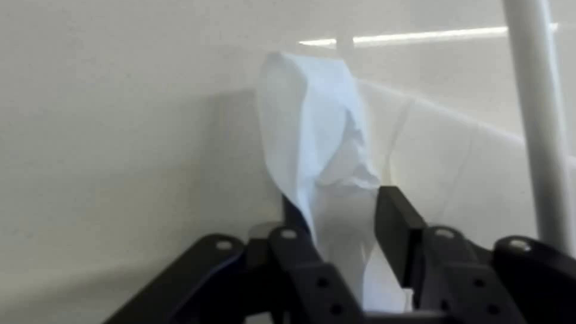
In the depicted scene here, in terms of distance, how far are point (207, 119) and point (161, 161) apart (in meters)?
0.024

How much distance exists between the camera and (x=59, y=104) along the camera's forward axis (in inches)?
5.97

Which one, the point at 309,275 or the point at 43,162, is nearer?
the point at 309,275

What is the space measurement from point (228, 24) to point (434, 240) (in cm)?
10.2

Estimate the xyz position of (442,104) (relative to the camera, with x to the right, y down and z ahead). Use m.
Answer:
(0.067, -0.025, 0.195)

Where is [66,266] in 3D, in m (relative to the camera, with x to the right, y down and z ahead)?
(-0.088, 0.042, 0.169)

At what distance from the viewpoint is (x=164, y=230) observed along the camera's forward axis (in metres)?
0.176

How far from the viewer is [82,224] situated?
0.166 meters

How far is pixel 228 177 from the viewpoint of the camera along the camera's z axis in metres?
0.177

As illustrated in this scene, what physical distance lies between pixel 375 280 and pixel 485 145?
0.260 ft

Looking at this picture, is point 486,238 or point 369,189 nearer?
point 369,189

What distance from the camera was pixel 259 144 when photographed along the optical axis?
177mm

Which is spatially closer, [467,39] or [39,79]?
[39,79]

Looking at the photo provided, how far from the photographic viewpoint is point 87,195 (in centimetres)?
16.4

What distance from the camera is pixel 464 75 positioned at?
0.636 feet

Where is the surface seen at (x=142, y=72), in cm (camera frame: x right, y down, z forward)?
(-5.3, -3.3, 15.6)

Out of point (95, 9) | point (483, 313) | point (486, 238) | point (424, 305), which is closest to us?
point (483, 313)

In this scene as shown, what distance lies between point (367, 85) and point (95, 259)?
13.1 cm

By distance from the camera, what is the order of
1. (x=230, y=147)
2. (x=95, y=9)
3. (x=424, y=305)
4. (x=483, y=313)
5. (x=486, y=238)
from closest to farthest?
1. (x=483, y=313)
2. (x=424, y=305)
3. (x=95, y=9)
4. (x=230, y=147)
5. (x=486, y=238)

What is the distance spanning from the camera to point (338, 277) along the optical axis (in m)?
0.100

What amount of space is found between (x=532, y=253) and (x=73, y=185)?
0.498 ft

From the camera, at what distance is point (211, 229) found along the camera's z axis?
182mm

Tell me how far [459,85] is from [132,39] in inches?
5.35
